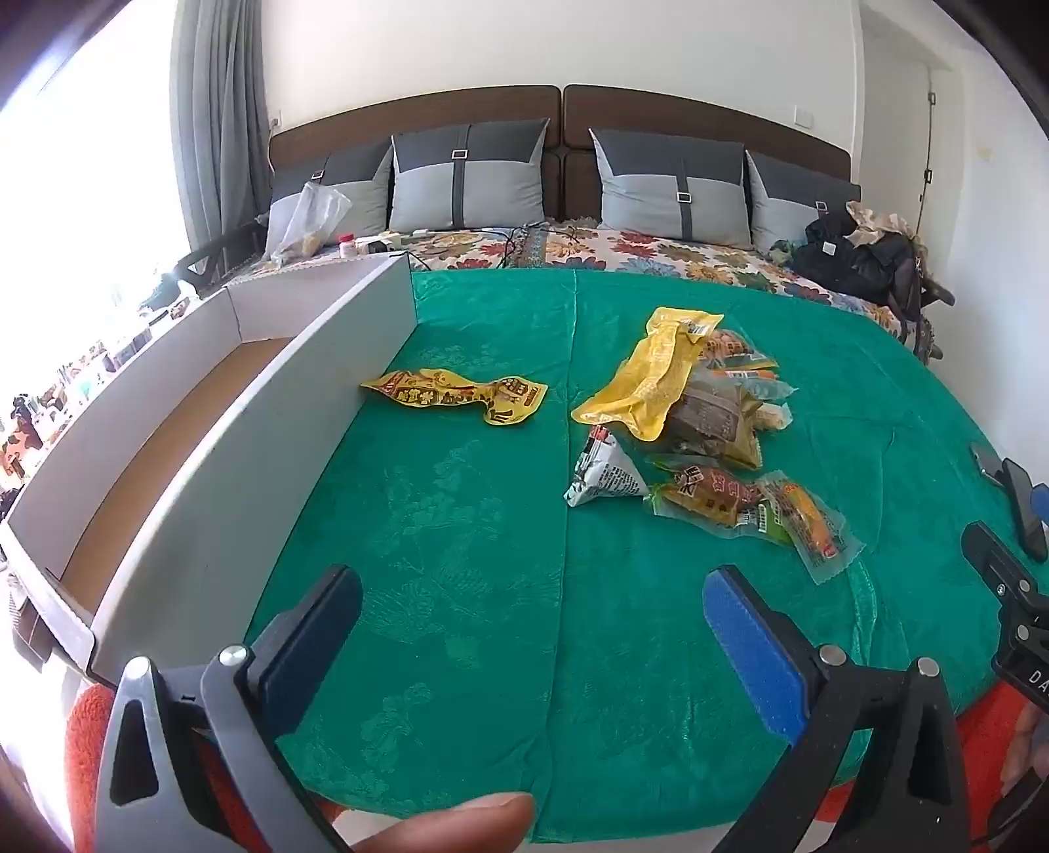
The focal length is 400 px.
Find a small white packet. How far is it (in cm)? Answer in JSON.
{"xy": [606, 472], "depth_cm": 25.8}
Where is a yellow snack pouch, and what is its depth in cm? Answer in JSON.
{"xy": [511, 398], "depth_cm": 36.1}
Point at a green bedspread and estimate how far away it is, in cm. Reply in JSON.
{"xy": [533, 644], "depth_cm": 20.3}
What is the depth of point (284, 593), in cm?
21.9
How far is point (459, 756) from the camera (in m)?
0.156
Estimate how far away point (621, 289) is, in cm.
58.1
